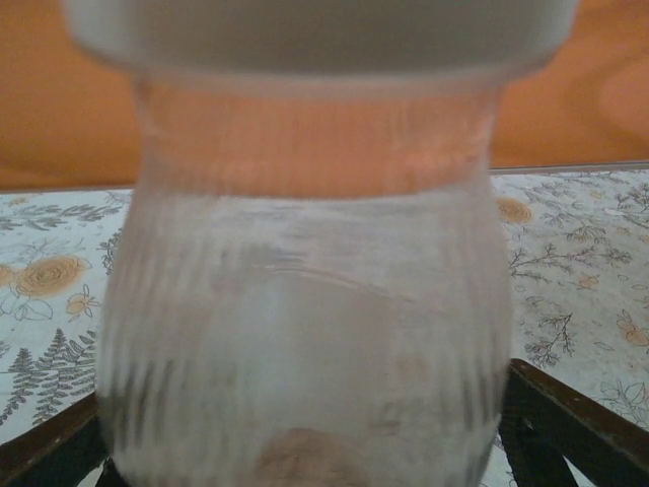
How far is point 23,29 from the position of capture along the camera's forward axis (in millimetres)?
315

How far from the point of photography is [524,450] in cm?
8.3

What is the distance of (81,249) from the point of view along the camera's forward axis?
29.3 cm

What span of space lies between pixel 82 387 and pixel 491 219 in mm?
308

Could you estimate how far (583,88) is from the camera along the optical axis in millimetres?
400

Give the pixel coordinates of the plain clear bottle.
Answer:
(304, 304)

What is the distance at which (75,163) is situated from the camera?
0.390m

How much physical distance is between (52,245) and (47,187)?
140 mm

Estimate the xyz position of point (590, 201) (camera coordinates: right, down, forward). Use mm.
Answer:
(240, -38, 354)

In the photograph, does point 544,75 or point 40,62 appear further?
point 544,75

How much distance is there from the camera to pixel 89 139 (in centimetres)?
37.7

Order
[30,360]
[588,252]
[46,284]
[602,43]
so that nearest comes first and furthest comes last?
1. [30,360]
2. [46,284]
3. [588,252]
4. [602,43]

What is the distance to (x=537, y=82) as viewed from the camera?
39.1 cm

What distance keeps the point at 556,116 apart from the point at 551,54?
0.219 feet

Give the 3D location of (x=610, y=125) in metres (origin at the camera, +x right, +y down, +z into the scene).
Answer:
(0.313, -0.129, 0.429)

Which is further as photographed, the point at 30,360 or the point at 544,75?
the point at 544,75

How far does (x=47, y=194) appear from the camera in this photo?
35.1cm

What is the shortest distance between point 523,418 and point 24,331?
0.878 ft
